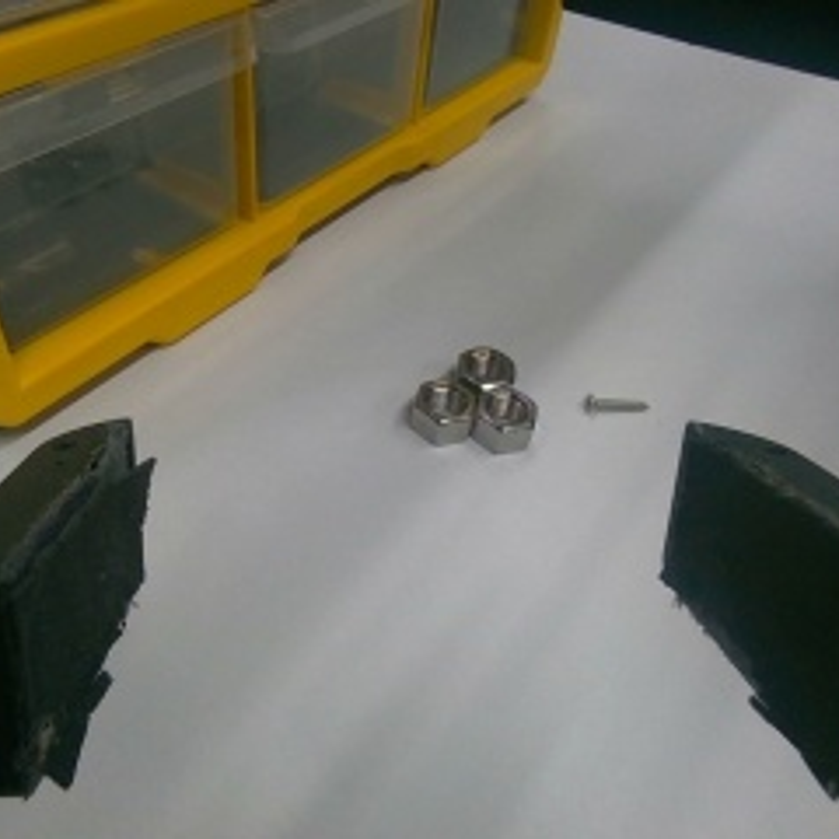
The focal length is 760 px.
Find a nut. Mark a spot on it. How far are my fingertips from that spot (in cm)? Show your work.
Where the fingertips would meet: at (404, 470), depth: about 11.4 cm
Nut: at (445, 403), depth: about 26.3 cm
Forward = object depth - fingertip depth = 26.3 - 11.4 = 14.9 cm
Right of the fingertips: about 2.7 cm
Down from the fingertips: about -1.3 cm
Straight-line distance = sqrt(forward^2 + right^2 + down^2) = sqrt(14.9^2 + 2.7^2 + (-1.3)^2) = 15.2 cm
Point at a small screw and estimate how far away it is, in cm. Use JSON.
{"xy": [599, 407], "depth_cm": 28.3}
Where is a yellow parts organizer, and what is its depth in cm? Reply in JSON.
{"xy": [78, 159], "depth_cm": 23.5}
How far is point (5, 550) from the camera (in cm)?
7.0
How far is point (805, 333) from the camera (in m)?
0.320
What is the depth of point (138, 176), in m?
0.260
